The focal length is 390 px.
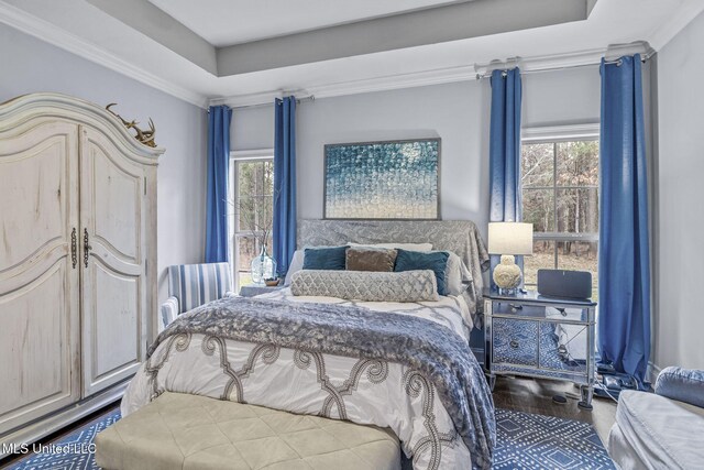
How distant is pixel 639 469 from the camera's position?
1.39 m

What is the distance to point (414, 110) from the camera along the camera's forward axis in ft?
11.9

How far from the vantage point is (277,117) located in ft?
13.0

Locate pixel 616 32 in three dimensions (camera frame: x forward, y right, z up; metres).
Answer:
(2.79, 1.89, 1.44)

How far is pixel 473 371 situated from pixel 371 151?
7.89 ft

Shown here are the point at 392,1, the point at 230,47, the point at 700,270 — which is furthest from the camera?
the point at 230,47

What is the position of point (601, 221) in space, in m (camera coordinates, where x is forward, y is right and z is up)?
(3.04, 1.93, 0.10)

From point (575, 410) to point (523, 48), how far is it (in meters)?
2.68

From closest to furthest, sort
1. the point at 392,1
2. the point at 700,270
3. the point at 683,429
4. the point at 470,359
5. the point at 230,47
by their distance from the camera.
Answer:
the point at 683,429 < the point at 470,359 < the point at 700,270 < the point at 392,1 < the point at 230,47

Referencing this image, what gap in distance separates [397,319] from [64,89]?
288 centimetres

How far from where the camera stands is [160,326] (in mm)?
3645

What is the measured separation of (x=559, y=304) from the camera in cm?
268

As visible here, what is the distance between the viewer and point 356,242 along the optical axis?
12.0ft

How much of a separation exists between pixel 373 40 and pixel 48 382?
3.22 meters

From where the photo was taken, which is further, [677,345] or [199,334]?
[677,345]

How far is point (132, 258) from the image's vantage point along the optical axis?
2840mm

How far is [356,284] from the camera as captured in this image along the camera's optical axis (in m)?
2.77

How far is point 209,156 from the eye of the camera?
166 inches

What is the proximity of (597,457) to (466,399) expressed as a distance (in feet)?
3.38

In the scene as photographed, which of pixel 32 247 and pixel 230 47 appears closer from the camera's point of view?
pixel 32 247

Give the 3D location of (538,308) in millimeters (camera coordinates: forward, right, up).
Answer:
(2756, 1312, -518)

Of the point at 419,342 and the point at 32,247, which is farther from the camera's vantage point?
the point at 32,247

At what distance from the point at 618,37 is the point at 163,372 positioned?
372cm
